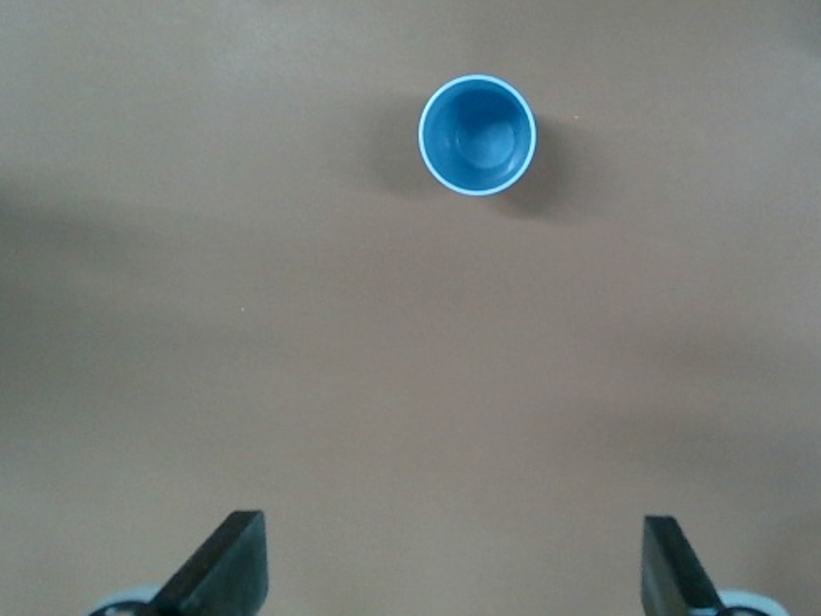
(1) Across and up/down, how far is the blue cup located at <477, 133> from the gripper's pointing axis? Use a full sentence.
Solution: To center the blue cup located at <477, 133> on the tool axis, the gripper moves 0.006 meters left and 0.152 meters up.
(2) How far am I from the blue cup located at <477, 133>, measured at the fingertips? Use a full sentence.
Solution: From the fingertips, the distance to the blue cup located at <477, 133> comes to 0.413 meters.
